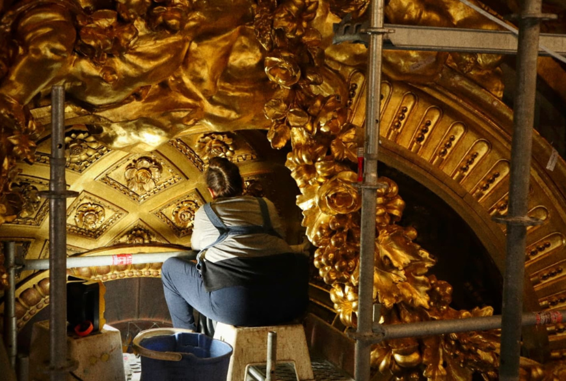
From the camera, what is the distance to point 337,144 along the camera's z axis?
3240 mm

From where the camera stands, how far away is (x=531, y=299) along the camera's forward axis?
3.78 metres

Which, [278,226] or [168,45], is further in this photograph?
[278,226]

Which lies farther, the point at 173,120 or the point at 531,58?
the point at 173,120

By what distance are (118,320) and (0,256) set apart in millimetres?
1118

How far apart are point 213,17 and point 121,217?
42.1 inches

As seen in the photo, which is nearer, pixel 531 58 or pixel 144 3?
pixel 531 58

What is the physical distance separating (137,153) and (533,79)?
1.74 meters

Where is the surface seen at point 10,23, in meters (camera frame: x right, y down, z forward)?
(-0.88, -0.54, 2.73)

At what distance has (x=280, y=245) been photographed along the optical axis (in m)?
3.63

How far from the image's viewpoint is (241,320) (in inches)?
137

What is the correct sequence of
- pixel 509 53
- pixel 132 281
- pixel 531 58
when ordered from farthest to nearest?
pixel 132 281, pixel 509 53, pixel 531 58

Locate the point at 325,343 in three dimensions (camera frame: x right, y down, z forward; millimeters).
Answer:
(204, 733, 4047)

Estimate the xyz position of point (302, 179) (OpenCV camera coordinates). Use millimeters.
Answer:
(75, -43, 3291)

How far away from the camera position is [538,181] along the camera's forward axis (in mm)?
3789

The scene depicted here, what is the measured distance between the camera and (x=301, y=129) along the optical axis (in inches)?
128

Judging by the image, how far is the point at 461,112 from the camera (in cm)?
367

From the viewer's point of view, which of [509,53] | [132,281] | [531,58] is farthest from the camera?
[132,281]

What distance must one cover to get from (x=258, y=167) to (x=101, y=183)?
0.74 m

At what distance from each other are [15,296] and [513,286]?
2.14m

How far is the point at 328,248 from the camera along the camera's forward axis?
3.26m

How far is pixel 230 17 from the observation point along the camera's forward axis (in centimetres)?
321

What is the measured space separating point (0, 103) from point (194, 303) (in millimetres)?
1303
